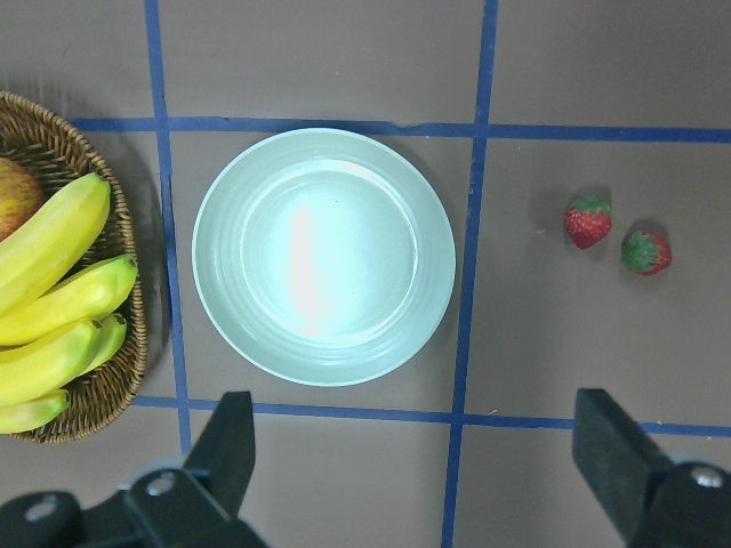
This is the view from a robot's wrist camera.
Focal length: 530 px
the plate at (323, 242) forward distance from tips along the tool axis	0.259 m.
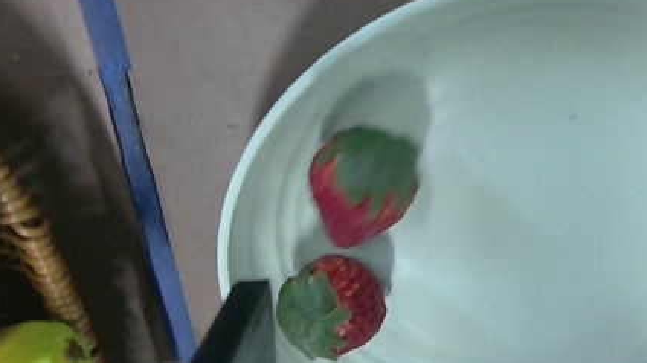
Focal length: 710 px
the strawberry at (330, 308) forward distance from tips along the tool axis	0.048 m.
